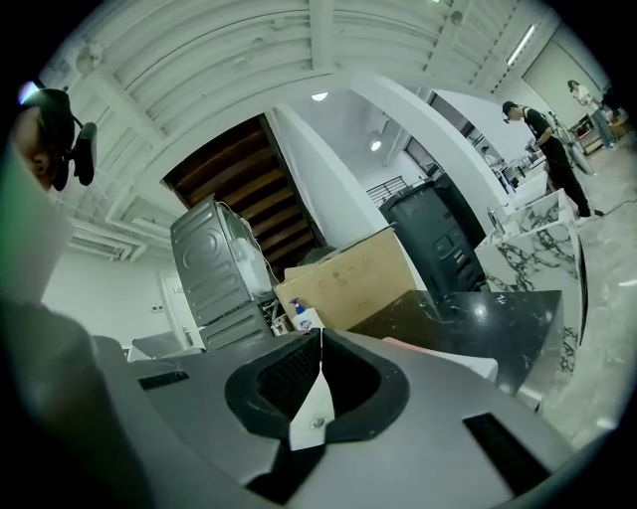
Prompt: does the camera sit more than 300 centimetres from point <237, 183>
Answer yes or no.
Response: No.

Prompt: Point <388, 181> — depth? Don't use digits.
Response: Five hundred forty-five centimetres.

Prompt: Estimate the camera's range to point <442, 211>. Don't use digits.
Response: Ninety-three centimetres.

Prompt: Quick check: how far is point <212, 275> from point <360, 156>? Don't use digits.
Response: Six hundred nine centimetres.

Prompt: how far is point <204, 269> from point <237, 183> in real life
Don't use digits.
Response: One hundred twenty-five centimetres.

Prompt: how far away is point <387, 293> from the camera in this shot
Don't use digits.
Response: Fifty-four centimetres.

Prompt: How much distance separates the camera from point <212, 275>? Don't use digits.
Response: Eighty-three centimetres.

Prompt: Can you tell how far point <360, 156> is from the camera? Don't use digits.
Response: Four hundred ninety-four centimetres.

